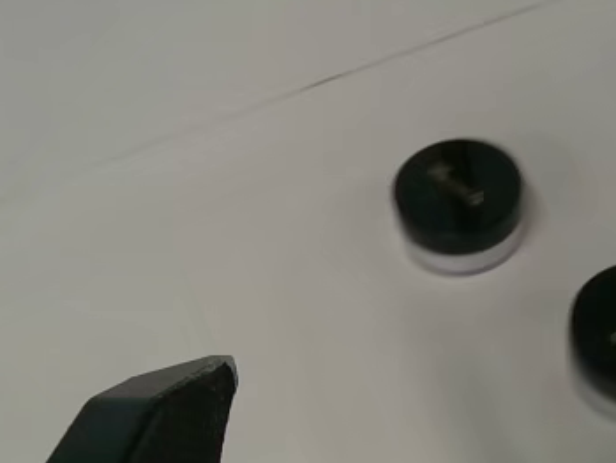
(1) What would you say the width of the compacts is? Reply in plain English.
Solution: Looks like 5.0cm.
